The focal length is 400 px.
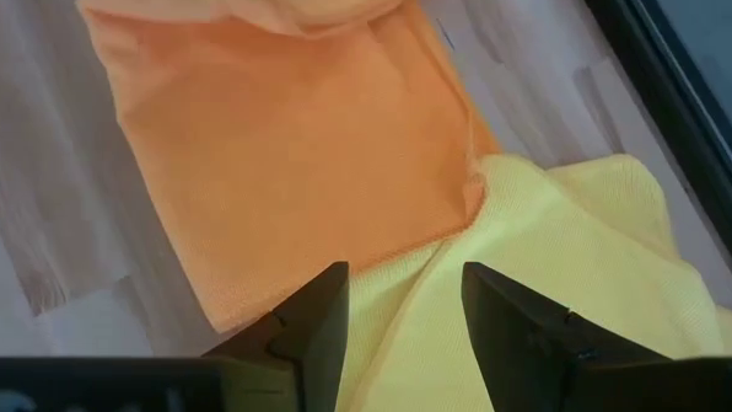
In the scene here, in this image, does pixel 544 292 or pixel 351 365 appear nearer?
pixel 351 365

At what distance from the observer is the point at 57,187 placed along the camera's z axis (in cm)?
20.1

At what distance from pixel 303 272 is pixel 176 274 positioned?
0.065 meters

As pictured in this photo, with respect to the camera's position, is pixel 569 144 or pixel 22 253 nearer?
pixel 22 253

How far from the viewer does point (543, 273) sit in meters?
0.238

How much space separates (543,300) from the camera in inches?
3.12

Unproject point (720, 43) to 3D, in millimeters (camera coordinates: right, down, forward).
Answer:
(1371, -627, 1517)

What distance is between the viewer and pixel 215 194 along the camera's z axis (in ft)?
0.709

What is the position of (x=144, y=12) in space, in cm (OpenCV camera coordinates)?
(-12.2, -10.6, 21.9)

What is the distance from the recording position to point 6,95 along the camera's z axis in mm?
205

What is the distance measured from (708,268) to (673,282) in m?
0.058

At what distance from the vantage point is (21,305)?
18.8 centimetres

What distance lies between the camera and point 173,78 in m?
0.224

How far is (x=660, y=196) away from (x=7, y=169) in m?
0.387

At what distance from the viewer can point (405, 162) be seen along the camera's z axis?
0.243 metres

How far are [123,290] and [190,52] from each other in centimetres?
13.5

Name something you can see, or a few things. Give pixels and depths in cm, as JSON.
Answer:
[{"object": "orange towel", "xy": [281, 144], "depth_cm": 23.0}, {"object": "yellow towel", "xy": [564, 267], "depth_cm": 24.1}]

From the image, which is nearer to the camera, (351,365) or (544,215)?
(351,365)
